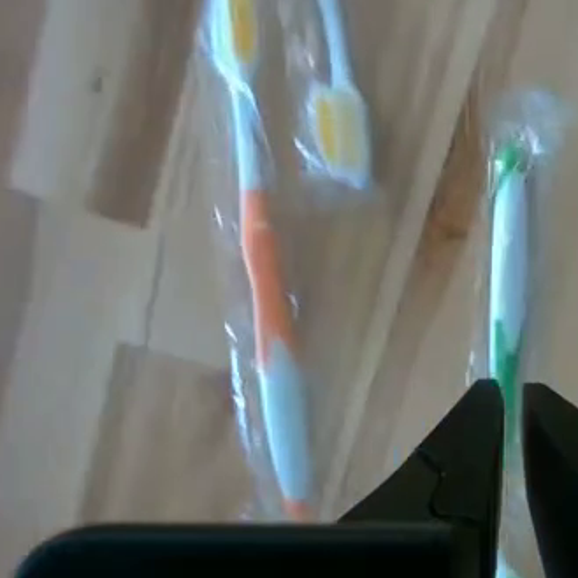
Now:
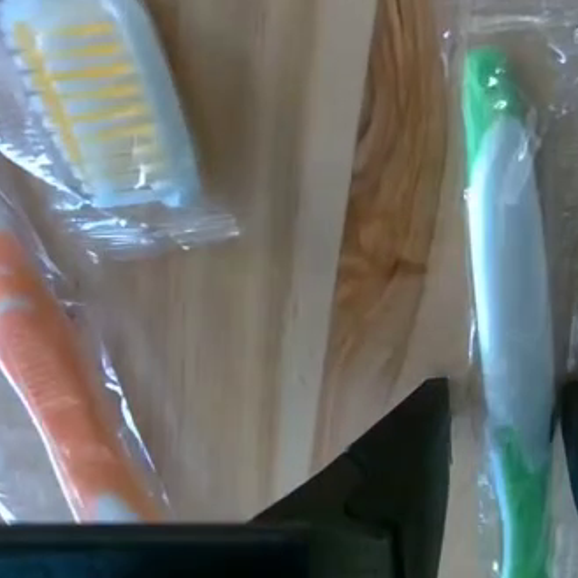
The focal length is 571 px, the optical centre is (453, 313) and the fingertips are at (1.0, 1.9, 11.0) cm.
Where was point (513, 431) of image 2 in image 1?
[502, 323]
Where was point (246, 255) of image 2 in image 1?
[377, 217]
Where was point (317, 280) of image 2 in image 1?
[409, 237]
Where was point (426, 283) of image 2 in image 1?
[465, 245]
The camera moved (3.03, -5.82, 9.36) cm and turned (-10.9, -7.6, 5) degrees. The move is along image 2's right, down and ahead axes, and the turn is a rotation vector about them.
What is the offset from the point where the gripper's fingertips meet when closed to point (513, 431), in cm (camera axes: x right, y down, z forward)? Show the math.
Same point in image 1: (502, 323)
Lens distortion: small
Corrected for the turn = (502, 323) rotated by (10.9, 7.6, -5) degrees = (577, 205)
Disparity in y = 205 - 431 = -226 px
Pixels from centre = 205 - 313 = -108 px
Depth = (focal length * move down - pixels from centre * move ahead) / disparity = (571 * (-5.82) - (-108) * 9.36) / (-226) = (-3323.22 - (-1010.88)) / (-226) = -2312.34 / (-226) = 10.2 cm
Right of the camera = (x - centre x) * depth / focal length = (513 - 453) * 10.2 / 571 = 1.1 cm
Down from the camera = (y - centre y) * depth / focal length = (431 - 313) * 10.2 / 571 = 2.1 cm
From the fingertips = (right, down, depth) - fingertips = (1.1, 2.1, 10.2) - (1.0, 1.9, 11.0) = (0.1, 0.2, -0.8) cm
Would the fingertips close on that exact spot? yes
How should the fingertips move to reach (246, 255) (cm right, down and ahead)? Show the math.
Same point in image 1: (377, 217)
Lens distortion: small
Corrected for the turn = (377, 217) rotated by (10.9, 7.6, -5) degrees = (438, 106)
Disparity in x = 438 - 246 = 192 px
Pixels from centre = 438 - 453 = -15 px
Depth = (focal length * move right - pixels from centre * move ahead) / disparity = (571 * 3.03 - (-15) * 9.36) / 192 = (1730.13 - (-140.4)) / 192 = 1870.53 / 192 = 9.7 cm
Right of the camera = (x - centre x) * depth / focal length = (246 - 453) * 9.7 / 571 = -3.5 cm
Down from the camera = (y - centre y) * depth / focal length = (255 - 313) * 9.7 / 571 = -1.0 cm
From the fingertips = (right, down, depth) - fingertips = (-3.5, -1.0, 9.7) - (1.0, 1.9, 11.0) = (-4.5, -2.9, -1.3) cm
Would the fingertips close on that exact spot? no
